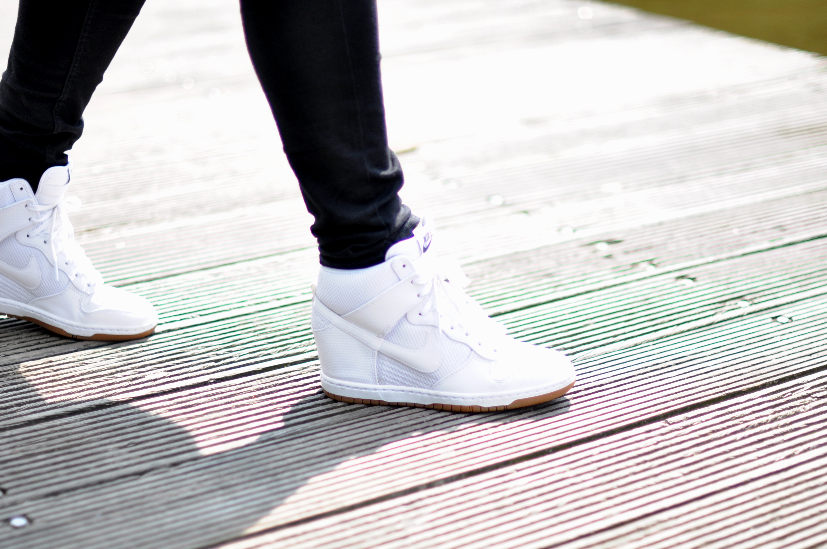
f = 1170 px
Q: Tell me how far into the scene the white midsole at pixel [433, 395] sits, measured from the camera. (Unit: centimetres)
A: 116.8 cm
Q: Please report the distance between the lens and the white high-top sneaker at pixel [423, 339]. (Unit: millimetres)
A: 1161 mm
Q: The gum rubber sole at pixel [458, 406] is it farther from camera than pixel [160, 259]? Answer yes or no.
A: no
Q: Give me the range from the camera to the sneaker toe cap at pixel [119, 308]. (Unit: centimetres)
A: 129.9 cm
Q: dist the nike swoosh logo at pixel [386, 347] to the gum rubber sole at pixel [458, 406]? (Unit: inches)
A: 3.6 in
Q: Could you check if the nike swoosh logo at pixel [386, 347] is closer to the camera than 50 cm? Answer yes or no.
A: no
